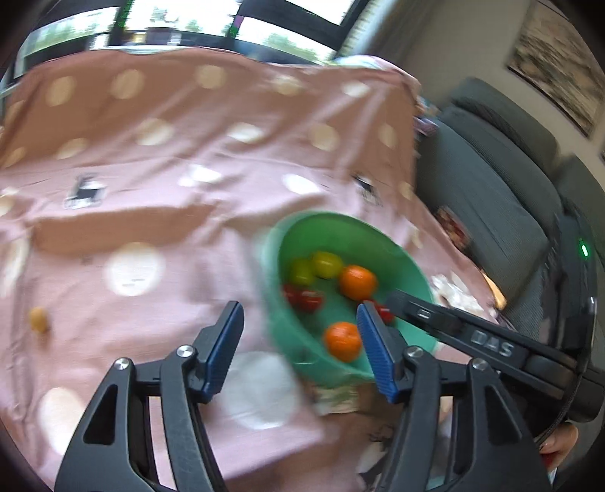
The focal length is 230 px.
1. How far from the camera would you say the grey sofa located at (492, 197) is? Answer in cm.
55.9 centimetres
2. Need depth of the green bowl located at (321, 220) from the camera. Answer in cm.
27.6 centimetres
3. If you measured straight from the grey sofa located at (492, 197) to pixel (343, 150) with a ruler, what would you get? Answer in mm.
523 millimetres
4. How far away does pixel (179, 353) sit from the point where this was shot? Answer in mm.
71 millimetres
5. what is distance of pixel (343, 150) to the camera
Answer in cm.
54.1 centimetres
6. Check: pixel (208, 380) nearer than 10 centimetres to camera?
yep
